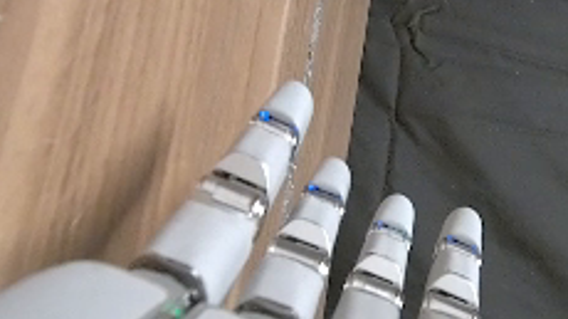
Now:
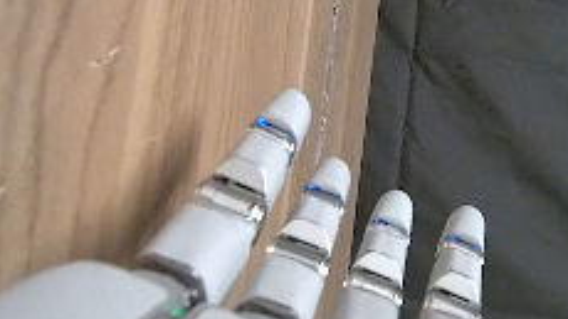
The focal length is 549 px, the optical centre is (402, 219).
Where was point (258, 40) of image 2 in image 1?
[211, 61]
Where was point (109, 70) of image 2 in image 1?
out of view
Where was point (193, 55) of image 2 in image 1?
[120, 55]
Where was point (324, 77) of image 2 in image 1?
hidden
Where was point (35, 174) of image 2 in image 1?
out of view
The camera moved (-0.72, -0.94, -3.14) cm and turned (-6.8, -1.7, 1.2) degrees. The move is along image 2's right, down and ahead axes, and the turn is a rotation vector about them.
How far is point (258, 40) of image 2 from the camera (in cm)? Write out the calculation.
Same point in image 1: (211, 61)
Lens distortion: small, but non-square pixels can throw off triangulation
Estimated depth: about 24.9 cm
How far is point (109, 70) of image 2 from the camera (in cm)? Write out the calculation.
Same point in image 1: out of view, so can't triangulate
Estimated depth: about 13.9 cm
